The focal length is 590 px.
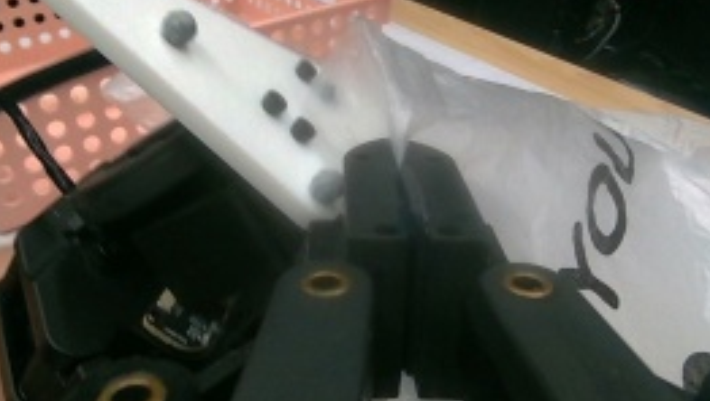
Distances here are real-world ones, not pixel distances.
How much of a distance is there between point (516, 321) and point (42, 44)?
1.575 ft

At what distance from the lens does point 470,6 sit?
146.4 cm

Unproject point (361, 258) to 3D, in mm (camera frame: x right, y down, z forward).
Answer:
(1, 8, 80)

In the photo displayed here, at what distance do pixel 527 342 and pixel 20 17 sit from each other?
1.590ft

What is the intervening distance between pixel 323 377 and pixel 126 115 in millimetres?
289

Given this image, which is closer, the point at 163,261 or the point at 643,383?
the point at 643,383

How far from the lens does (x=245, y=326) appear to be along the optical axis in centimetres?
15.6

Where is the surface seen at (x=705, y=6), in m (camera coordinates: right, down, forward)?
(0.964, -0.533, 1.599)

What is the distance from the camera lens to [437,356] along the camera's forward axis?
0.082m

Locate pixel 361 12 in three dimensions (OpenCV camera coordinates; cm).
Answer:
(0.4, -12.4, 38.2)

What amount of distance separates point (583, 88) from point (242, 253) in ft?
1.326

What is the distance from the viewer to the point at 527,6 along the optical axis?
1551 mm

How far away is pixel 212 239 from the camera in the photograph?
0.151 metres

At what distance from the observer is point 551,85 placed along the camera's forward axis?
47.6cm

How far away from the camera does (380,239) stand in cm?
8.0

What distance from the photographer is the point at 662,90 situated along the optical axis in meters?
1.682

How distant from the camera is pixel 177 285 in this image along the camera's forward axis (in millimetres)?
148

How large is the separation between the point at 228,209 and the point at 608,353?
108mm
